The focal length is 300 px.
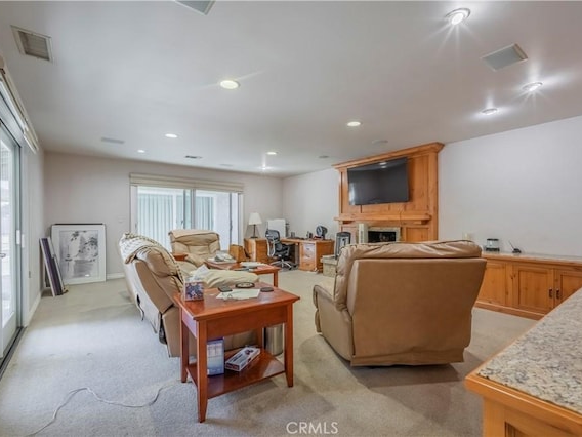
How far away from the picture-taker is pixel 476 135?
163 inches

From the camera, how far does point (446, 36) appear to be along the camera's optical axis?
191 centimetres

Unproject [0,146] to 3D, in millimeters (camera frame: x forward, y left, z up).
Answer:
(2662, 2523, 629)

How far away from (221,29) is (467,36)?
5.18 ft

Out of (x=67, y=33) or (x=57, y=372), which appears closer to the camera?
(x=67, y=33)

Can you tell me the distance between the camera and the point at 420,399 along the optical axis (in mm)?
1901

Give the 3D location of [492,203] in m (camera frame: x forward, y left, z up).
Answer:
(4.11, -2.82, 0.21)

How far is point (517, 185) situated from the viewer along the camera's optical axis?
12.6ft

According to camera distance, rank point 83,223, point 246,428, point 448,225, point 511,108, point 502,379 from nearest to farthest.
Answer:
point 502,379, point 246,428, point 511,108, point 448,225, point 83,223

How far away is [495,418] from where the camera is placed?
0.59 metres

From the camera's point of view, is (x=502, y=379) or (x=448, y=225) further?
(x=448, y=225)

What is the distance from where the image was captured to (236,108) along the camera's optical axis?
3160mm

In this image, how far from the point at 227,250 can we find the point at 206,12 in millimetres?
5630

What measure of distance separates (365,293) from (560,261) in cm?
266

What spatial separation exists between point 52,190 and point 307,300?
15.9 ft

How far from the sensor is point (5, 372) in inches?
90.8

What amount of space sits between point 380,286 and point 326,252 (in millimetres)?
4383

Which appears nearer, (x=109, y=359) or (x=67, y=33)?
(x=67, y=33)

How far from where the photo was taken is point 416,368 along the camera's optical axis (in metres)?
2.29

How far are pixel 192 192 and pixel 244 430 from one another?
5.77 metres

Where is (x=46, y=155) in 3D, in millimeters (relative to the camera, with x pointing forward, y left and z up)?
(5276, 4222, 1092)

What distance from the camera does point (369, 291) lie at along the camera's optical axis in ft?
6.80

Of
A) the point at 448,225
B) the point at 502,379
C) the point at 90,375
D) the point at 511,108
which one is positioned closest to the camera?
the point at 502,379
